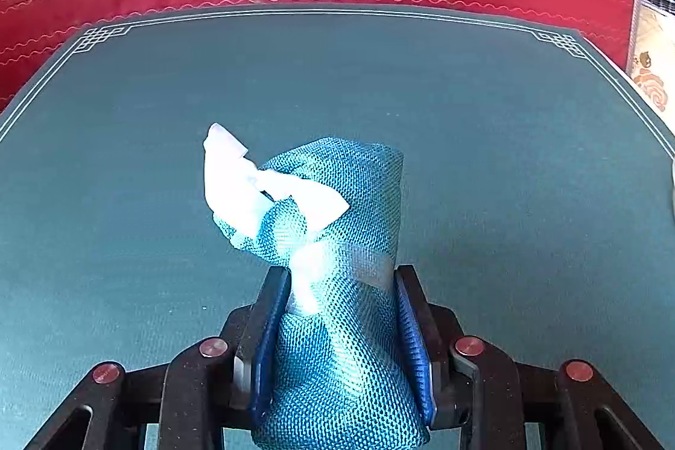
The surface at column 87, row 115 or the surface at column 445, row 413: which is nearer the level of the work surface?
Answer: The surface at column 87, row 115
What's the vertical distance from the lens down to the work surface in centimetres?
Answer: Around 17.3cm
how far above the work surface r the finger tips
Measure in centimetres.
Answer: Around 5.4cm
